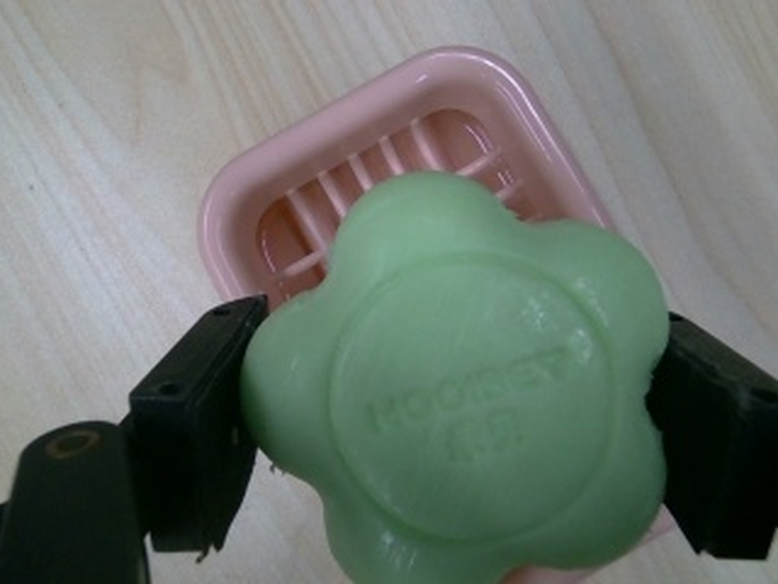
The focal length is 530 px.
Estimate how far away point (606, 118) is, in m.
0.150
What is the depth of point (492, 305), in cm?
6.8
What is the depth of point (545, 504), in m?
0.069
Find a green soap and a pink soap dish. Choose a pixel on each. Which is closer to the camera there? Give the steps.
Green soap: pixel (448, 373), depth ≈ 6.9 cm
Pink soap dish: pixel (448, 115), depth ≈ 12.5 cm
Comparison: 6.9 < 12.5
Closer to the camera: green soap
